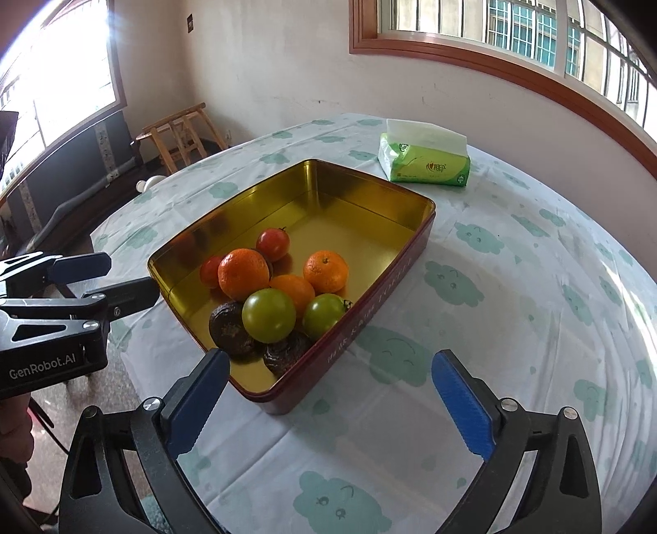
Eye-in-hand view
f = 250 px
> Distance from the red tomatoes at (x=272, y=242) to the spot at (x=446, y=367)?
188 mm
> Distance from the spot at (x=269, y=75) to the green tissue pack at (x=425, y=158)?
1325 mm
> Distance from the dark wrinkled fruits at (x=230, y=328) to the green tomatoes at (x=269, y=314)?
40 mm
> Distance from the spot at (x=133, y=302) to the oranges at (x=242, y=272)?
83 mm
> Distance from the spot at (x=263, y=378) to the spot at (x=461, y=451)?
155 mm
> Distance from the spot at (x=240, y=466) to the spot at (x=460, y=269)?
263 mm
